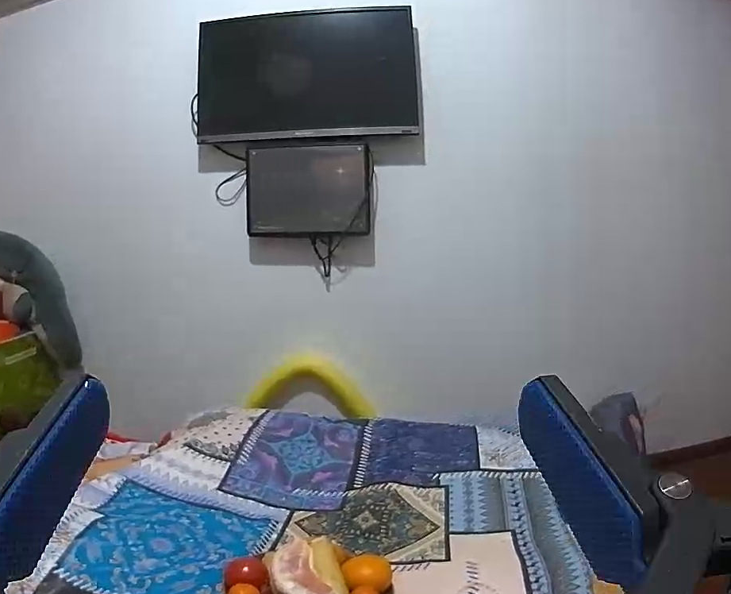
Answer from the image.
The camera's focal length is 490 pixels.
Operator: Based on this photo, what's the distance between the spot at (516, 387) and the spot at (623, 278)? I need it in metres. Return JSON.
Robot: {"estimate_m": 0.54}
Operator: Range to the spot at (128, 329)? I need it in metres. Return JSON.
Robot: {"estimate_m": 1.66}
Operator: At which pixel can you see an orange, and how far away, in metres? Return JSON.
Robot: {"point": [368, 572], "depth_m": 0.50}
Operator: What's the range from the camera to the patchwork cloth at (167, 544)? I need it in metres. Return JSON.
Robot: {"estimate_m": 0.56}
